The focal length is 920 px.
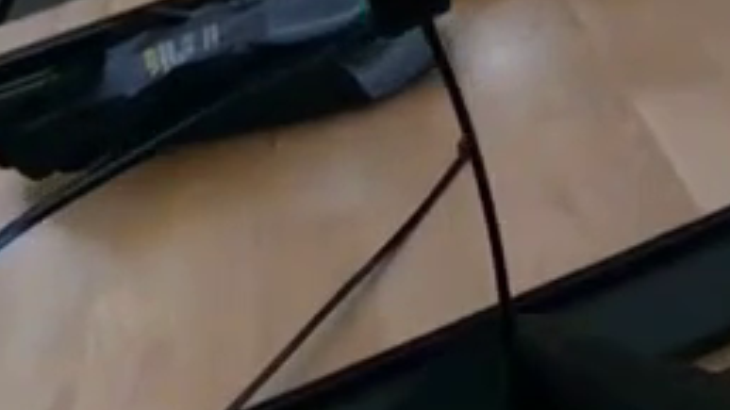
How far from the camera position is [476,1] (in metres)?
0.525

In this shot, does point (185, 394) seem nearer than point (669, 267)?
No

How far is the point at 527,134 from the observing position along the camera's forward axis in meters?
0.414

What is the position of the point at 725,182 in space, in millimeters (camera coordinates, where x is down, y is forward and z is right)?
(-9, 348, 141)

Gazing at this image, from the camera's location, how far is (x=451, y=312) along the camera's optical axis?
0.345 meters

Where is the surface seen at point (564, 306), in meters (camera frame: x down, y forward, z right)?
(0.037, 0.325, 0.072)

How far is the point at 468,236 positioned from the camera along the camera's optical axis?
375 millimetres

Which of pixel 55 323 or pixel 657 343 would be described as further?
pixel 55 323

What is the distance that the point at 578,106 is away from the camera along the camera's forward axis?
1.368 feet

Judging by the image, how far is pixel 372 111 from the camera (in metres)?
0.471

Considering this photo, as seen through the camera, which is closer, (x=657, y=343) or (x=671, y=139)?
(x=657, y=343)

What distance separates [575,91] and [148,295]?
0.217 meters

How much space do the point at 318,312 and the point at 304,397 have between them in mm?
47

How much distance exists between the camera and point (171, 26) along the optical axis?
20.81 inches

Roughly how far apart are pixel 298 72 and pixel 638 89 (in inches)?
6.78

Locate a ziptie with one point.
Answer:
(488, 213)

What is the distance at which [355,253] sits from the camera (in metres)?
0.390

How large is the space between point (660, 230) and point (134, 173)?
0.936 feet
